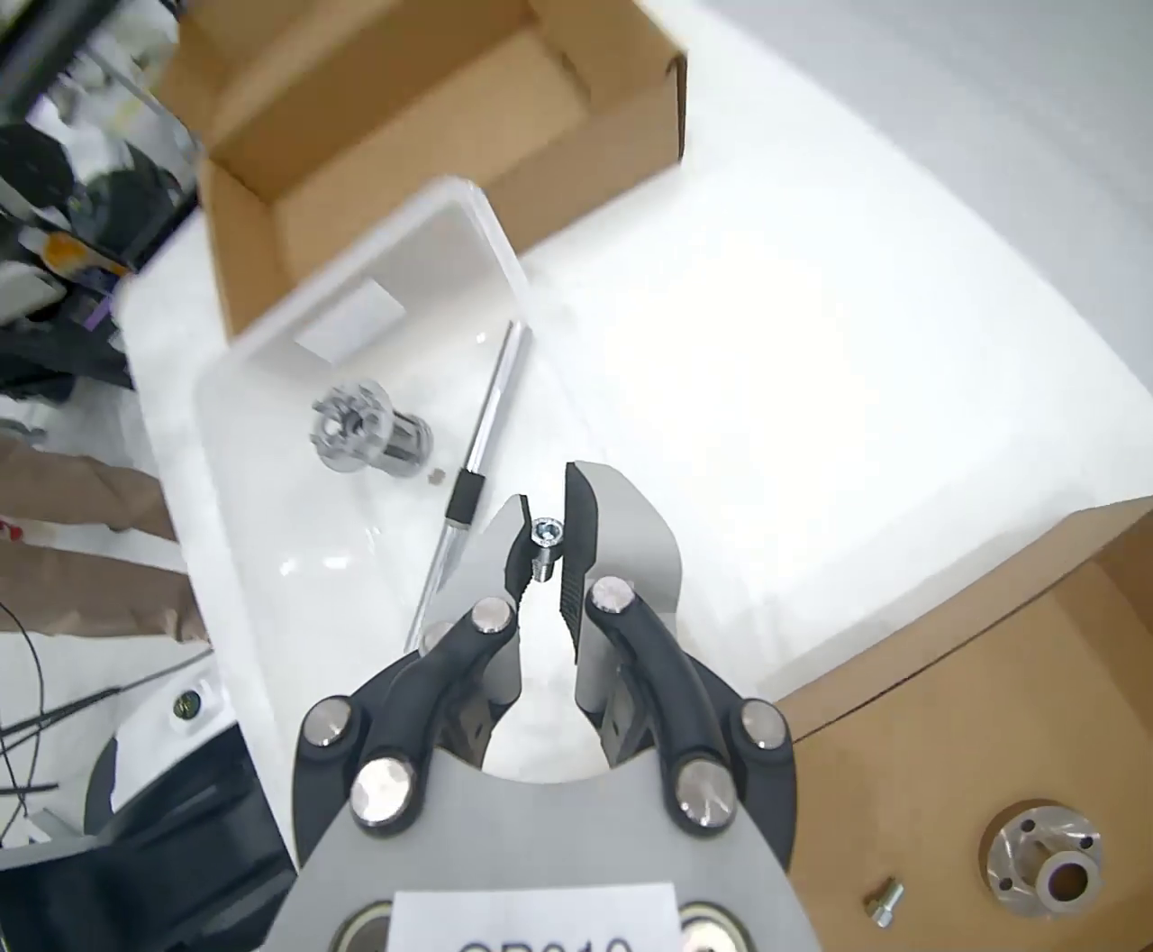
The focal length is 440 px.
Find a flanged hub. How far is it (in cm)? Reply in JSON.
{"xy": [359, 435], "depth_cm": 26.1}
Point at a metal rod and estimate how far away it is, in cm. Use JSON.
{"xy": [488, 425], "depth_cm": 28.0}
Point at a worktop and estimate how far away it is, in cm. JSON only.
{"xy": [812, 316], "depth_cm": 24.4}
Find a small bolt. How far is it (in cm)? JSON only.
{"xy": [545, 540], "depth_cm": 12.2}
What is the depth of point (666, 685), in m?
0.07
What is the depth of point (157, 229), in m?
0.43
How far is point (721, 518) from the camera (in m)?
0.24
